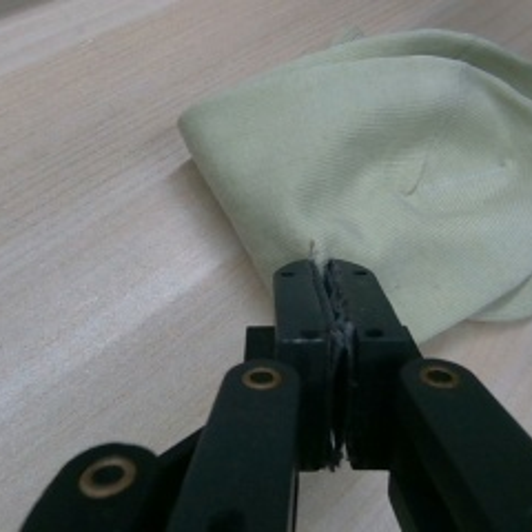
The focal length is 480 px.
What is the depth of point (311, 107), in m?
0.107
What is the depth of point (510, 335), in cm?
13.7
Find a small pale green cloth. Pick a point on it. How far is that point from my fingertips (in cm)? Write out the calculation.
Where the fingertips would meet: at (322, 298), depth ≈ 11.4 cm
Small pale green cloth: at (384, 154), depth ≈ 11.4 cm
Forward = object depth - fingertip depth = 11.4 - 11.4 = 0.0 cm
Right of the fingertips ≈ 1.5 cm
Down from the fingertips ≈ -3.4 cm
Straight-line distance = sqrt(forward^2 + right^2 + down^2) = sqrt(0.0^2 + 1.5^2 + (-3.4)^2) = 3.7 cm
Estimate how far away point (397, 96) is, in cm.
11.3
